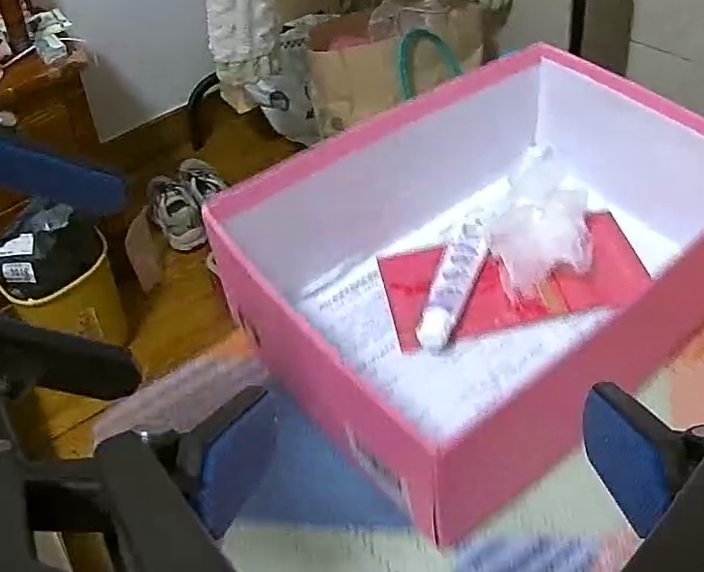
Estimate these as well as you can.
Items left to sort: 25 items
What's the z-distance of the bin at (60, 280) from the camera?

Roughly 1.175 m from the viewpoint.

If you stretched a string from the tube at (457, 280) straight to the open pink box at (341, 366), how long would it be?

Close to 0.175 m.

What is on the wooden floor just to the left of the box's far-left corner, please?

It is a pair of shoes.

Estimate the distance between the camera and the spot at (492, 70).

I'd say 0.486 m.

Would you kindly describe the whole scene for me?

A pink box with a white interior sits open in front of a gripper with blue pads, holding a tube, a red card or envelope, some crumpled translucent plastic and printed paper. Behind it is a room with a wooden floor, where shoes, a yellow bin with a dark liner and some bags can be seen.

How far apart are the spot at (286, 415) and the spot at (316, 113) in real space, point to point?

About 0.983 m apart.

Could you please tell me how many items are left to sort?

There are 25 items left to sort.

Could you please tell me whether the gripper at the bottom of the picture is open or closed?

It is open.

